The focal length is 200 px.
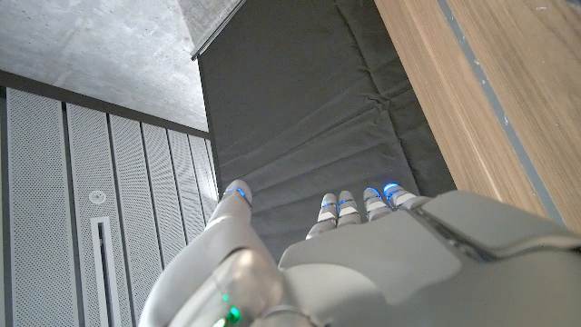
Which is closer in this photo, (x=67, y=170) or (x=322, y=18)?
(x=322, y=18)

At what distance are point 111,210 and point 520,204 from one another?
1626 mm

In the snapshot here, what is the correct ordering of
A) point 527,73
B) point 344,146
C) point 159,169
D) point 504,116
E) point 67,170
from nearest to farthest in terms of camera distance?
point 527,73 < point 504,116 < point 344,146 < point 67,170 < point 159,169

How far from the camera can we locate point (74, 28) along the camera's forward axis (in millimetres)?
918

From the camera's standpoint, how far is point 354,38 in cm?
68.9

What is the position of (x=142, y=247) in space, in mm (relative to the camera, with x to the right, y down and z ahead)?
(-910, 417, 1233)

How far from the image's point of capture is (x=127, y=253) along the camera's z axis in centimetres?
115.5

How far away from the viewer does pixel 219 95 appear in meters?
1.037

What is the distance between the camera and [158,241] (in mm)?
1321

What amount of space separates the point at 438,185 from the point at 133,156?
1706 mm

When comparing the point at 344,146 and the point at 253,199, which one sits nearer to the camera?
the point at 344,146

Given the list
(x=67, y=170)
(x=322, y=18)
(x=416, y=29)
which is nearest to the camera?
(x=416, y=29)

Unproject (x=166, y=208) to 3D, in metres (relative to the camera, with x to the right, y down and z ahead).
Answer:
(-0.898, 0.231, 1.448)

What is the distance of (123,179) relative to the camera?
1275 millimetres

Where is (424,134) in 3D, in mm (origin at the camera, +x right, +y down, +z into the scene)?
(372, -99, 563)

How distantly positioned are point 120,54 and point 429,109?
146.1cm

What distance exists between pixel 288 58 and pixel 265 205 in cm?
56.5

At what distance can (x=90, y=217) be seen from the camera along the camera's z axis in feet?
3.525

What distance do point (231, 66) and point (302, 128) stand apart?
1.743 ft

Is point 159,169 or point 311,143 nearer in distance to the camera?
point 311,143

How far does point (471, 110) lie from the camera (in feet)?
0.983

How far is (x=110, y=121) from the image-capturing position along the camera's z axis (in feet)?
4.352

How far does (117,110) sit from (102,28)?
0.569 metres
